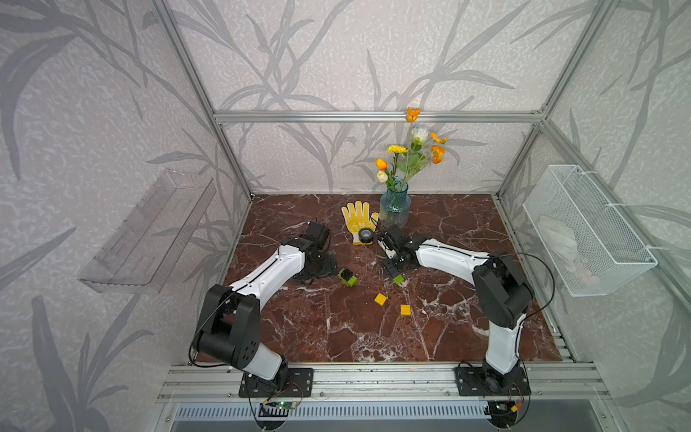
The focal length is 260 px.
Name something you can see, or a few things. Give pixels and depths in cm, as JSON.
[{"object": "aluminium front rail", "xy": [334, 383], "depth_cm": 76.5}, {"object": "artificial flower bouquet", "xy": [406, 164], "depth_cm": 96.8}]
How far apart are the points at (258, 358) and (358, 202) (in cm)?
76.1
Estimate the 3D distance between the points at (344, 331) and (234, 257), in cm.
51.7
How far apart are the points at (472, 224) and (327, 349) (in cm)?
75.1
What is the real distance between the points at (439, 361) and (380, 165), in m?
0.65
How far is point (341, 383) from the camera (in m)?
0.77
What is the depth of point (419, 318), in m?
0.87
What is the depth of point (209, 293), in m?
0.45
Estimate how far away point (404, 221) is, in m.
1.12
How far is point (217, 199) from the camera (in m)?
1.04
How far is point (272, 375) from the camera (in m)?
0.63
